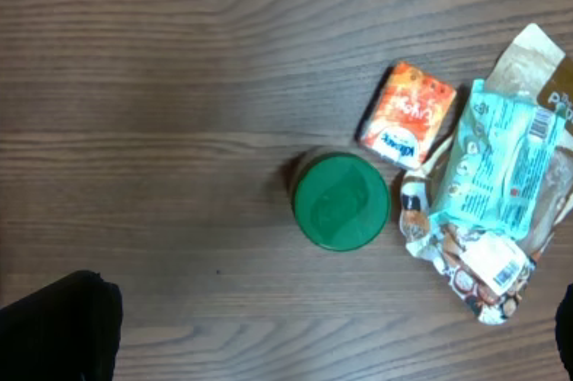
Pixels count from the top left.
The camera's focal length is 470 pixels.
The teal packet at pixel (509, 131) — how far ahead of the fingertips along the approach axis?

265 mm.

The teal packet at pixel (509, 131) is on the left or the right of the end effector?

Right.

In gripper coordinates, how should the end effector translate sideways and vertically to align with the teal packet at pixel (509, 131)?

Right 138 mm; down 89 mm.

